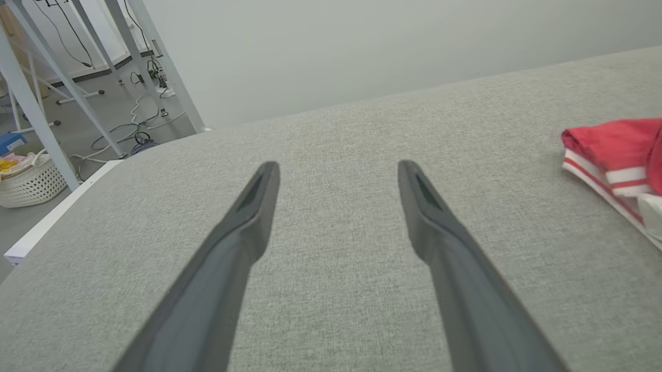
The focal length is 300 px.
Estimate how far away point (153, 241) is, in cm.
25.9
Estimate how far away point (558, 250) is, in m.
0.17
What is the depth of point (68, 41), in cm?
210.0
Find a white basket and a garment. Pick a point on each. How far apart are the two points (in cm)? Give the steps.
White basket: pixel (25, 186), depth ≈ 101.4 cm
Garment: pixel (638, 148), depth ≈ 19.4 cm
Gap in the image plane ≈ 128.3 cm
Depth gap = 101.4 - 19.4 = 82.0 cm
Total distance = √(gap in the image plane² + depth gap²) = √(128.3² + 82.0²) = 152.3 cm
